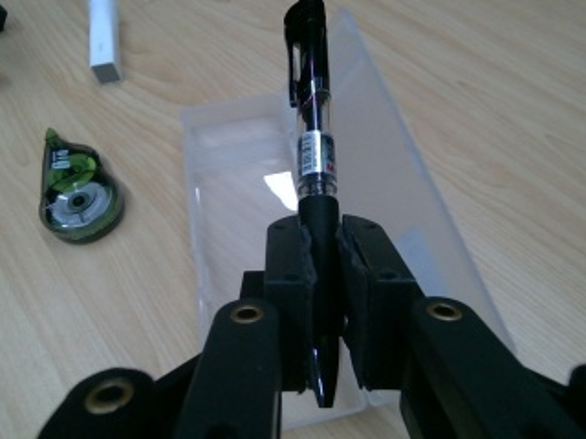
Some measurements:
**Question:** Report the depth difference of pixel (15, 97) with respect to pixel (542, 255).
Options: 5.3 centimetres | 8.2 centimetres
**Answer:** 8.2 centimetres

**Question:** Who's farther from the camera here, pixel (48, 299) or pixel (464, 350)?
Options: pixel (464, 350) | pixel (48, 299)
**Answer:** pixel (48, 299)

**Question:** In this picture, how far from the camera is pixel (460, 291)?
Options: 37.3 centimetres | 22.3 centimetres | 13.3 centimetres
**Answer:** 22.3 centimetres

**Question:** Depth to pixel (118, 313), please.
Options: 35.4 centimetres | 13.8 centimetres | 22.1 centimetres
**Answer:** 22.1 centimetres

